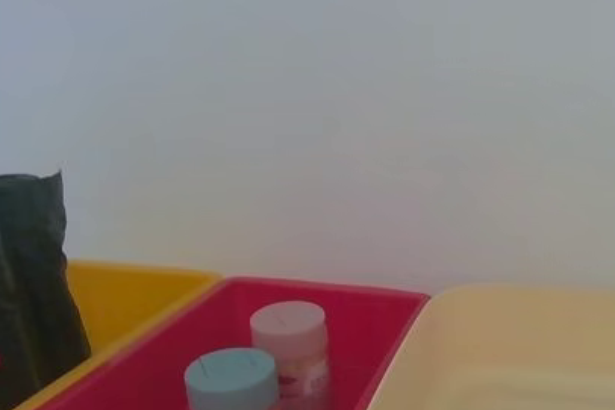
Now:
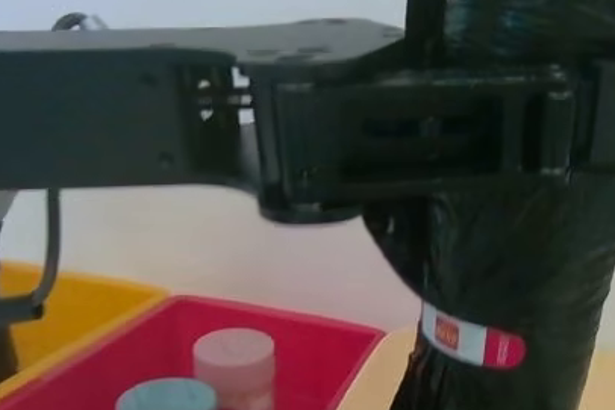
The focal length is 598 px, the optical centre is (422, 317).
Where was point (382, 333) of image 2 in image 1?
[427, 297]
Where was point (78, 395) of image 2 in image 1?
[147, 372]
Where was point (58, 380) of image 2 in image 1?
[129, 358]
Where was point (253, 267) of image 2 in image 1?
[299, 244]
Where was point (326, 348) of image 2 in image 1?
[375, 316]
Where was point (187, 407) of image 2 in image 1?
[248, 372]
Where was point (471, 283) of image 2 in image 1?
moved
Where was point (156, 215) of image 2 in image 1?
[204, 202]
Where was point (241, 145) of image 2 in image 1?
moved
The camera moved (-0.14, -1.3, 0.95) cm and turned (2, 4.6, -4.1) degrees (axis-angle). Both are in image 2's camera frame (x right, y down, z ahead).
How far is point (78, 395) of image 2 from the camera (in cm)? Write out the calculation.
Match in image 1: (147, 372)
Lens distortion: small
Without the rotation = (147, 372) rotated by (-2, -4.6, 4.1) degrees = (81, 373)
Parallax in y = 373 - 395 = -22 px
Pixels from centre = 373 - 317 = 56 px
Depth = (focal length * move down - pixels from centre * move ahead) / parallax = (598 * (-1.3) - 56 * 0.95) / (-22) = (-777.4 - 53.2) / (-22) = -830.6 / (-22) = 37.8 cm
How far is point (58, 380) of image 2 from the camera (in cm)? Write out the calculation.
Match in image 1: (129, 358)
Lens distortion: small
Without the rotation = (129, 358) rotated by (-2, -4.6, 4.1) degrees = (63, 357)
Parallax in y = 357 - 380 = -23 px
Pixels from centre = 357 - 317 = 40 px
Depth = (focal length * move down - pixels from centre * move ahead) / parallax = (598 * (-1.3) - 40 * 0.95) / (-23) = (-777.4 - 38) / (-23) = -815.4 / (-23) = 35.5 cm
